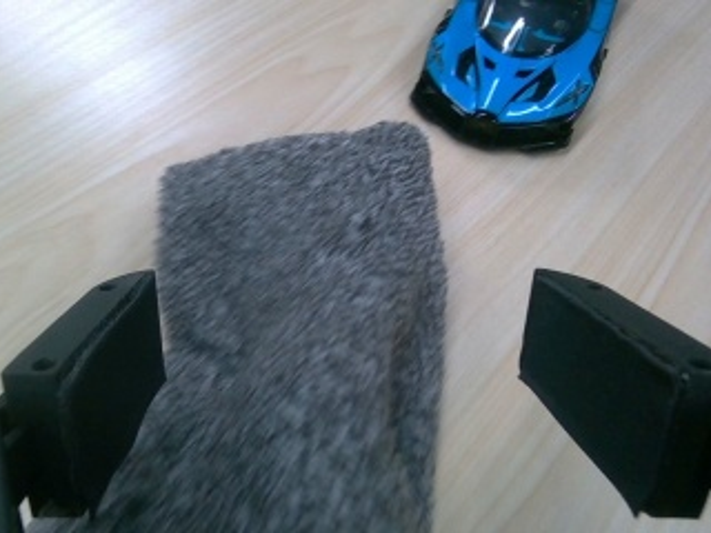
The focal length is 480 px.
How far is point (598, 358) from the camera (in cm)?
7.5
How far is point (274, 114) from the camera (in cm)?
21.2
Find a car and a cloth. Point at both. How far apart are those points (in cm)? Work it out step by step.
Car: pixel (518, 61), depth ≈ 18.8 cm
Cloth: pixel (301, 334), depth ≈ 13.5 cm
Difference across the image ≈ 13.2 cm
Depth difference = 18.8 - 13.5 = 5.3 cm
Distance = sqrt(difference across the image^2 + depth difference^2) = sqrt(13.2^2 + 5.3^2) = 14.2 cm
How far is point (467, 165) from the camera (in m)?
0.20
